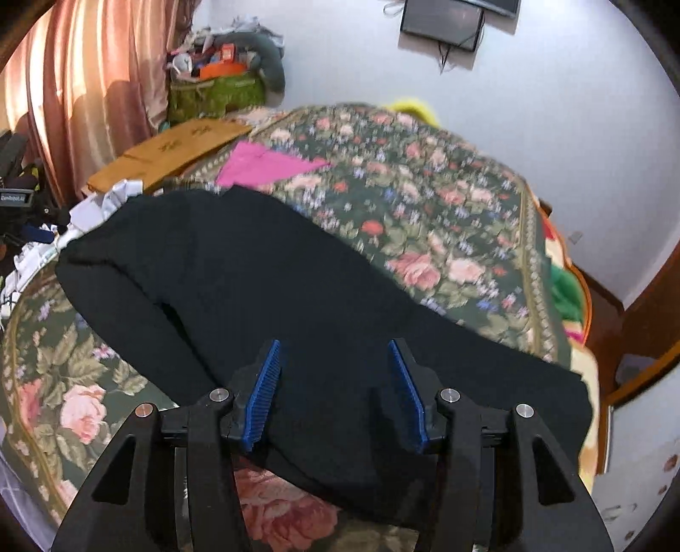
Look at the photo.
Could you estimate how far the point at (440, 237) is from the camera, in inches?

14.3 in

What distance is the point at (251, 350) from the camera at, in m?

0.153 m

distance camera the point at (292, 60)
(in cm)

121.1 cm

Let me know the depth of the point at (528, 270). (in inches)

12.7 in

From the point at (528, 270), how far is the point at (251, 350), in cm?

39.2 cm

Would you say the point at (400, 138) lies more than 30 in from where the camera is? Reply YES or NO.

NO

